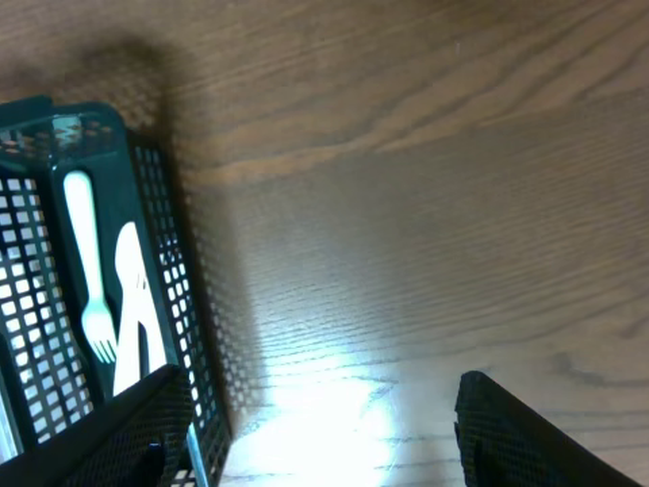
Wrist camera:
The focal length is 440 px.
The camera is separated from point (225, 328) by 14 inches.
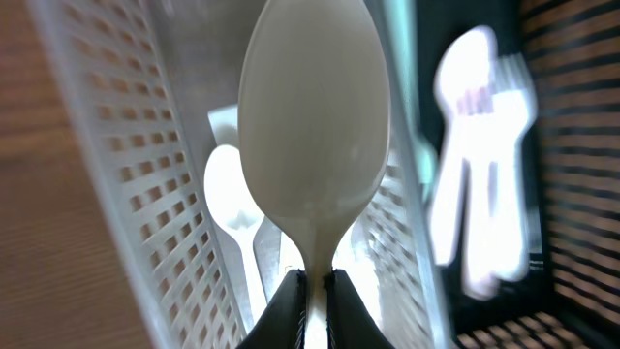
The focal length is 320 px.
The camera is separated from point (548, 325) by 9 inches.
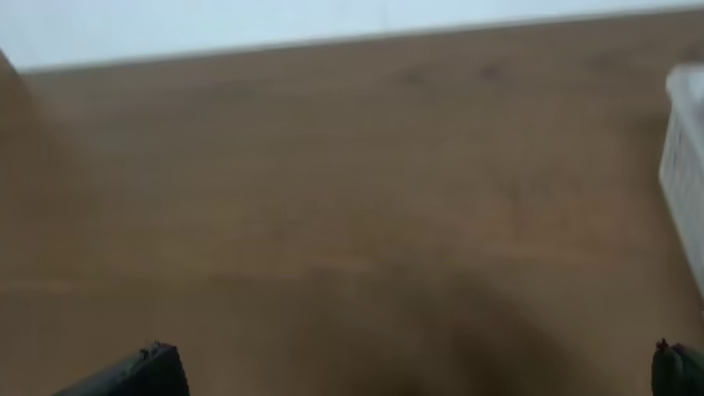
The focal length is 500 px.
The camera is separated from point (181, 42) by 26 inches.
